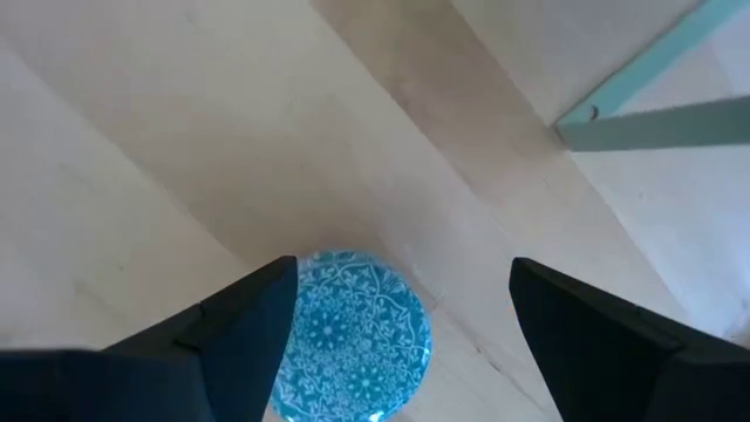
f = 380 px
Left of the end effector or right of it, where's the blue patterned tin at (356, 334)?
Left.
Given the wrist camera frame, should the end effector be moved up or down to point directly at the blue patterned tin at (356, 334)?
Down.
